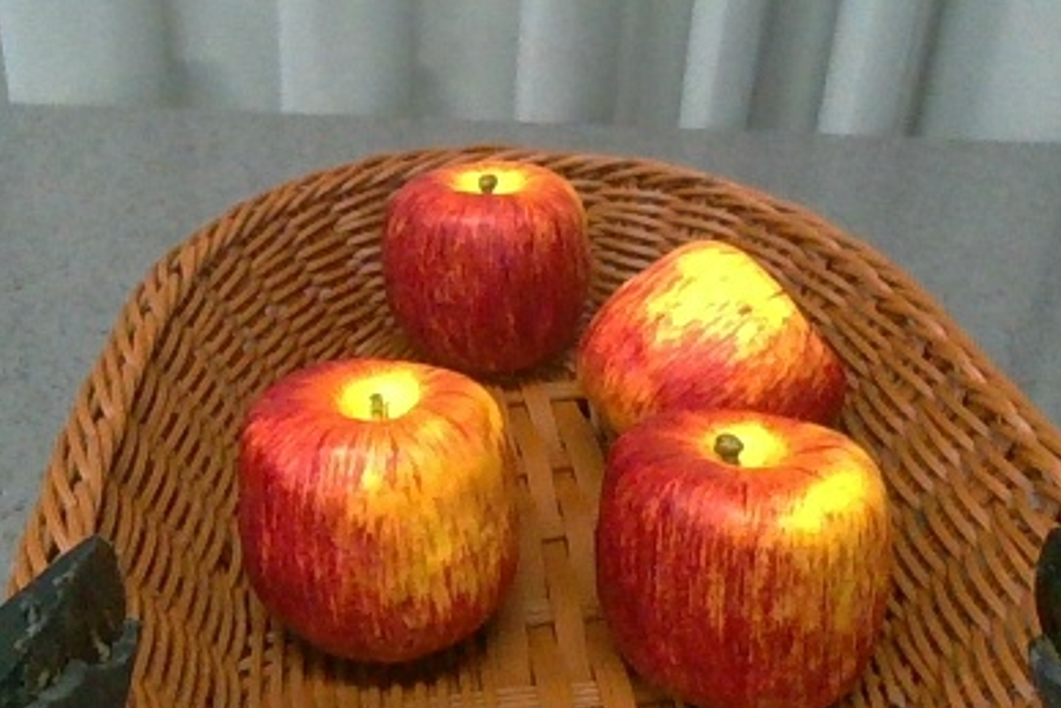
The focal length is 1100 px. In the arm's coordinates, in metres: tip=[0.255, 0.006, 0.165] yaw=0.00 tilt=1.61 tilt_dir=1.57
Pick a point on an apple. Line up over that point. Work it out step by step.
Apple: pixel (745, 534)
Going straight down, the gripper lands: below the image
Offset right in the image ≈ 0.051 m
Offset up in the image ≈ 0.098 m
Image right, in the arm's axes = (cos(yaw), sin(yaw)) = (cos(0.00), sin(0.00)) = (1.000, 0.000)
Image up, in the arm's axes = (-sin(yaw), cos(yaw)) = (0.000, 1.000)
Move = offset right * image right + offset up * image up = 0.051 * (1.000, 0.000) + 0.098 * (0.000, 1.000) = (0.051, 0.098) m
Target = tip + move = (0.255, 0.006) + (0.051, 0.098) = (0.306, 0.104) m
Distance to move = sqrt(0.051^2 + 0.098^2) = 0.110 m
Lined up before the move (within 0.02 m)? 0.110 >= 0.02, so no
